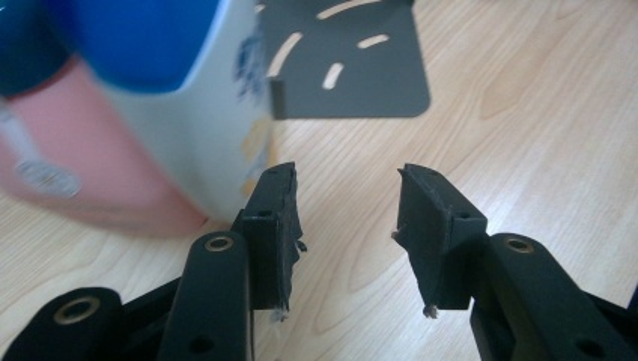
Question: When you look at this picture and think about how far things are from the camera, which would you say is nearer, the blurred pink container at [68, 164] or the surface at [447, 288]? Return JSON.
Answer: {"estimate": "surface at [447, 288]"}

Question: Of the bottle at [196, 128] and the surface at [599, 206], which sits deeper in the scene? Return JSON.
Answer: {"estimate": "surface at [599, 206]"}

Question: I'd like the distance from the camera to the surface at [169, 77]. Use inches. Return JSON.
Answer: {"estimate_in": 2.7}

